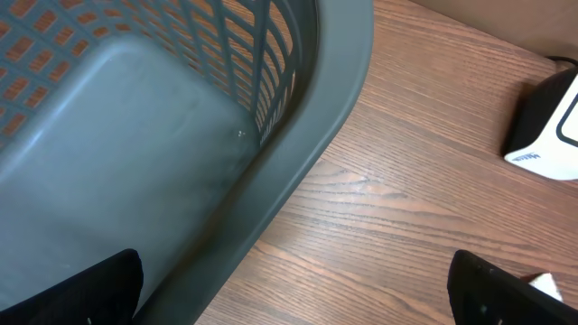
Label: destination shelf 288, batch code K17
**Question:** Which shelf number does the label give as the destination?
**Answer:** The label gives shelf 288 as the destination.

**Question:** For my depth test, please say which of the point at column 73, row 60 and the point at column 340, row 78 is the farther object.
**Answer:** point at column 73, row 60

**Question:** From the camera, how far is the point at column 476, row 95? (Unit: cm) Number only.
**Answer:** 40.2

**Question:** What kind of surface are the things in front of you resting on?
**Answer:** A brown wood-grain surface.

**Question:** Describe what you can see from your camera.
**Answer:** A dark grey plastic basket with slotted sides fills much of the left of the view, and it looks empty in the part that shows. It sits on a brown wood-grain surface, with a black and white object partly in view at the upper right. Two dark gripper fingers show at the bottom corners, and a small white item is partly visible near the right one.

**Question:** how far away is the grey basket at column 307, row 126 from the camera in this shot
(Unit: cm) Number only.
**Answer:** 8.4

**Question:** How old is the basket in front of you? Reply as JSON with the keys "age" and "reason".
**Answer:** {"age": null, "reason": "The photo doesn't show how old the basket is."}

